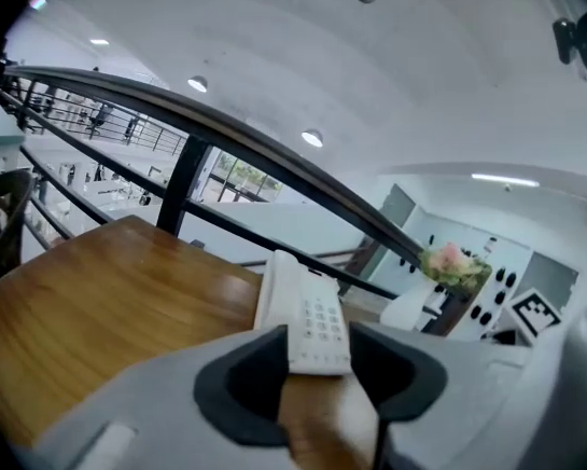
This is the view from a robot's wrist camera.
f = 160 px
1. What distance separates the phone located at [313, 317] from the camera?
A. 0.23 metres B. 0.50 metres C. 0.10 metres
A
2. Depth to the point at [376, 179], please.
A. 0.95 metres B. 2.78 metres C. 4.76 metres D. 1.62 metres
B
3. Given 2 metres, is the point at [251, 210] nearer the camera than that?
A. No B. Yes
B
